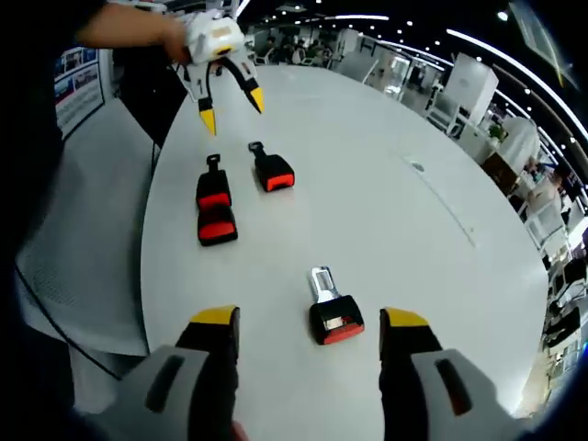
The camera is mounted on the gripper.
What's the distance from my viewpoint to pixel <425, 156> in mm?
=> 488
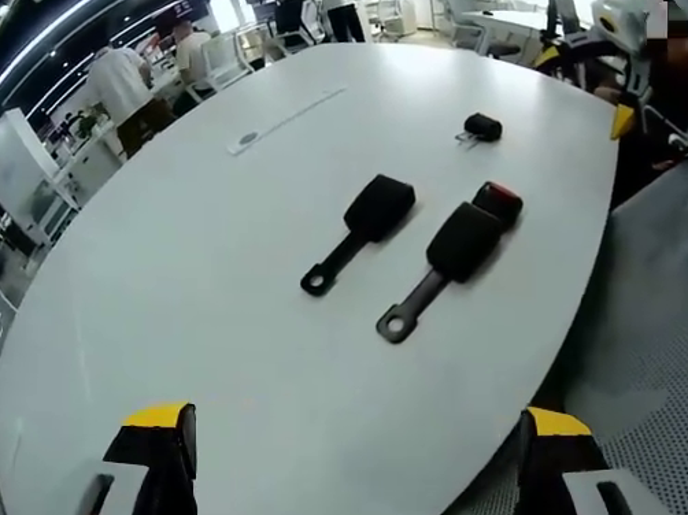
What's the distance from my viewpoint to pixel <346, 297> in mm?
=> 280
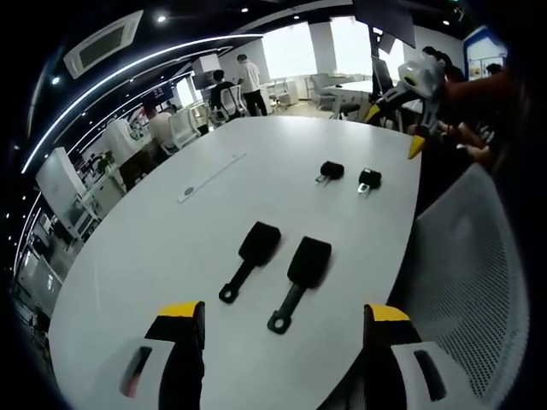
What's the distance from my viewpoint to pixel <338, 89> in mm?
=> 1623
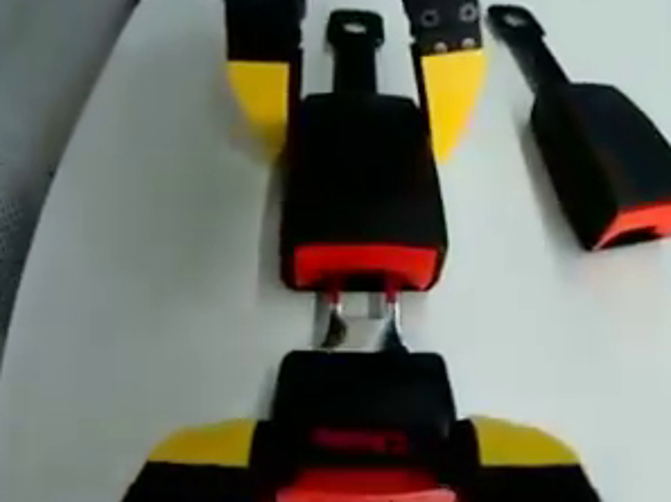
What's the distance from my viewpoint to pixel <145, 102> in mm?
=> 202
